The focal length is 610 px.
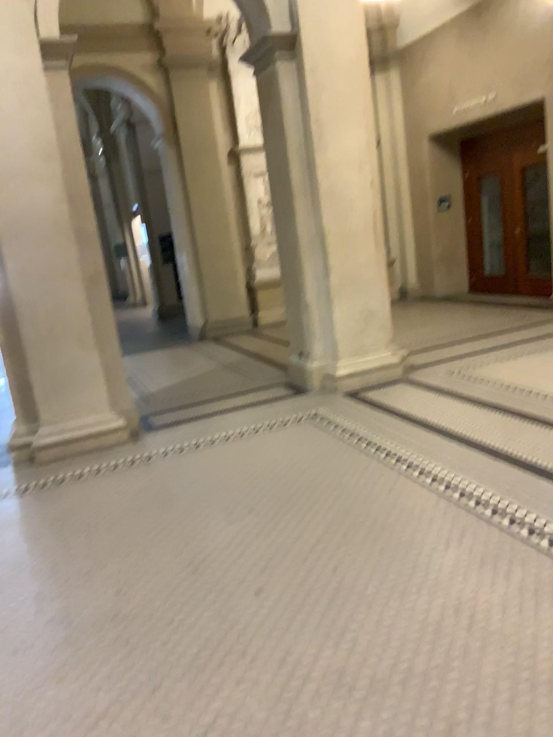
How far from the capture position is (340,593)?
2582mm

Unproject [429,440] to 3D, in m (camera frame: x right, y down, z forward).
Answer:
(1.06, 0.55, 4.22)

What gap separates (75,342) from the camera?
190 inches

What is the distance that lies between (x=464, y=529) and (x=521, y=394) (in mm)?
2253

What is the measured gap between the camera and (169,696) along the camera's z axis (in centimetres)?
212

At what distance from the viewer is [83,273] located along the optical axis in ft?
15.8

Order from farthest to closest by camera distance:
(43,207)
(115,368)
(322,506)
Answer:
1. (115,368)
2. (43,207)
3. (322,506)

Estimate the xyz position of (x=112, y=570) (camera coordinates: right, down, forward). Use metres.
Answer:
(-0.80, 1.04, 3.03)

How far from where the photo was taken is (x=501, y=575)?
2.56 meters

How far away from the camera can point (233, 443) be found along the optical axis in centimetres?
465

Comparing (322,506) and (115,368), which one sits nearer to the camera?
(322,506)

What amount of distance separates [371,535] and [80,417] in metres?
2.75

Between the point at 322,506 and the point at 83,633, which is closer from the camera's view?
the point at 83,633

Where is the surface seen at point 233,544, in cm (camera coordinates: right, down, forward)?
(-21, 93, 312)

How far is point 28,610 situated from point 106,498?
46.4 inches

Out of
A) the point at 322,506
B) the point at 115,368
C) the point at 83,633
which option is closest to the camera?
the point at 83,633

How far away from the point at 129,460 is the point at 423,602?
8.83 ft

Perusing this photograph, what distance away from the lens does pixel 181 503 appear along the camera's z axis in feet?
12.2

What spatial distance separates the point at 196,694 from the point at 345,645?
0.56 meters

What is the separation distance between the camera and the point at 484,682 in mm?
2004

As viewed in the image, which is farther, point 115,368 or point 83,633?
point 115,368

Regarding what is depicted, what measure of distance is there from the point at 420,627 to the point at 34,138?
415 cm

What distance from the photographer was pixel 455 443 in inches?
161
